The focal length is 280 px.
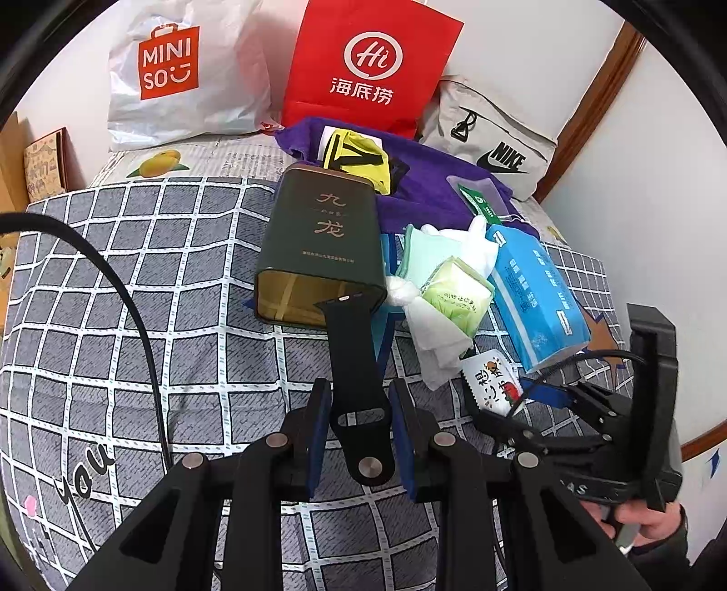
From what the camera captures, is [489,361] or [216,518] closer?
[216,518]

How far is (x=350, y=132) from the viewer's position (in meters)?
0.28

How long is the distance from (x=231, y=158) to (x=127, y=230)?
170 mm

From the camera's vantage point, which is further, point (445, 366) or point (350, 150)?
point (350, 150)

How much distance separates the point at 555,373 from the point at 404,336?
199 mm

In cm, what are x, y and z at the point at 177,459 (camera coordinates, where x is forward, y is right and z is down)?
(12.4, -10.8, 8.5)

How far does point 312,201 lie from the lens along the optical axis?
0.602 ft

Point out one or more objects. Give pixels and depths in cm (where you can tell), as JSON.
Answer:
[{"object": "purple towel", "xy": [427, 181], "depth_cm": 37.7}, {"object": "black swoosh", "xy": [488, 165], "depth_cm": 43.0}, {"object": "white round emblem", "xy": [368, 63]}, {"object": "black rubber watch strap", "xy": [355, 363], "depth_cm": 12.0}, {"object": "orange logo", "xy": [181, 73]}]

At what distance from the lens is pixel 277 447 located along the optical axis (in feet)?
0.24

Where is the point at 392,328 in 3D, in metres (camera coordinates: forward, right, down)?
(0.220, 0.026, 0.010)

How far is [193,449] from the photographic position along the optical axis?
13.1cm

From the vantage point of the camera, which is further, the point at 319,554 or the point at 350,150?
the point at 350,150

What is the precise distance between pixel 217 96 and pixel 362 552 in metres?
0.47

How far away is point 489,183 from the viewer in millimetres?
408

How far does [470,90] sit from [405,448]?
0.54 metres

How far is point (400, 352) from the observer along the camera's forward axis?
0.21 metres

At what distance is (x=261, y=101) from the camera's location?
0.997 feet

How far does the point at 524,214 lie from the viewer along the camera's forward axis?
0.47m
